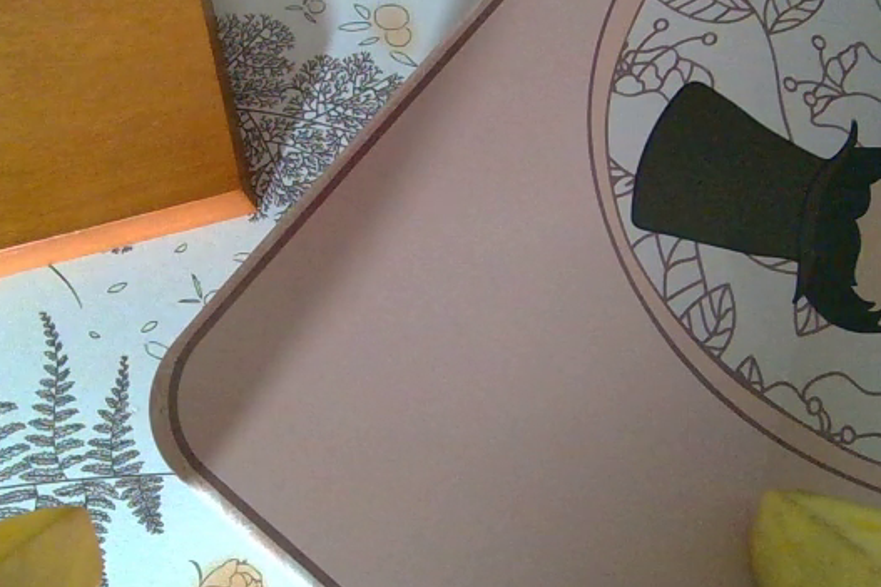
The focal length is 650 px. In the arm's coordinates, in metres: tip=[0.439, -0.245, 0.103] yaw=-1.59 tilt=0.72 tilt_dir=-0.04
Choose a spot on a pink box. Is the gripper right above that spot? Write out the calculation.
Pink box: at (537, 395)
Where the gripper would land: (421, 533)
Error right in the picture ≈ 0.018 m
Error up in the picture ≈ 0.019 m
Picture right, in the arm's axes = (cos(yaw), sin(yaw)) = (cos(-1.59), sin(-1.59)) = (-0.019, -1.000)
Picture up, in the arm's axes = (-sin(yaw), cos(yaw)) = (1.000, -0.019)
Move = error right · picture right + error up · picture up = 0.018 · (-0.019, -1.000) + 0.019 · (1.000, -0.019) = (0.019, -0.018) m
Target = tip + move = (0.439, -0.245) + (0.019, -0.018) = (0.458, -0.263) m
Length of the move = √(0.019² + (-0.018)²) = 0.026 m
Lined up (within 0.02 m)? 0.026 ≥ 0.02, so no
